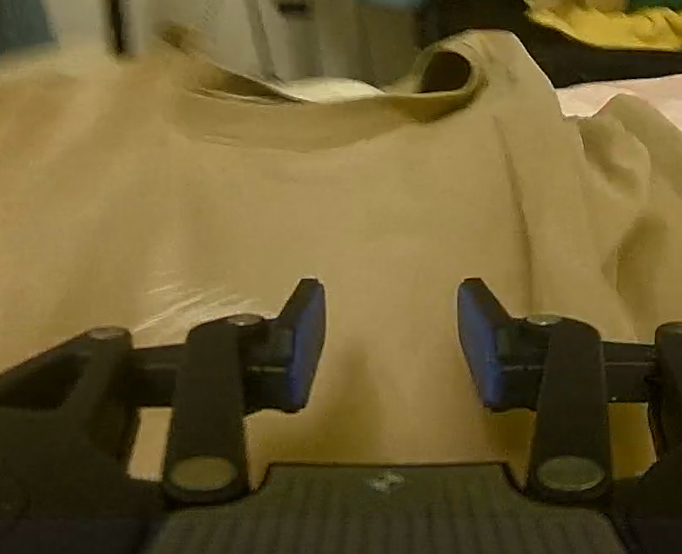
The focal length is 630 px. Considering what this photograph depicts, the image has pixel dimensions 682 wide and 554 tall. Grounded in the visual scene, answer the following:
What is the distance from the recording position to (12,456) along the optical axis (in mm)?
65

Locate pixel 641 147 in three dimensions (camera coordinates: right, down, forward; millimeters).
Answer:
(121, -48, 227)

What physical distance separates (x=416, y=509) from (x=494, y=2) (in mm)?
963

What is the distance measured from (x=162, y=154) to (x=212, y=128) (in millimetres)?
30

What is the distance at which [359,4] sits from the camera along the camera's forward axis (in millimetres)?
991

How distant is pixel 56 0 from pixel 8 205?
1.547 metres

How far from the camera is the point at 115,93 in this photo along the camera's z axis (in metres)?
0.348

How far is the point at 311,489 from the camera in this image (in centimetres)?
6.5

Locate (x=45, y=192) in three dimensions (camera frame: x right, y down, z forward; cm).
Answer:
(-15.6, -3.8, 30.2)

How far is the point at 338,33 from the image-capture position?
3.140 ft

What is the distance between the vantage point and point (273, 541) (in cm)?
5.9

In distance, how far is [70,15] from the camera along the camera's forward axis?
1.539 metres

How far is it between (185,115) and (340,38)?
2.352 ft

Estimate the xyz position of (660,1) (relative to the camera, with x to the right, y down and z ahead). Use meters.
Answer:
(0.452, -0.373, 0.735)

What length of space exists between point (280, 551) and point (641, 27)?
0.877 m

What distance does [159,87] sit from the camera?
0.340m

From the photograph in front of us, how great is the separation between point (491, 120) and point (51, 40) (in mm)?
1709

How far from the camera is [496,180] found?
245 millimetres
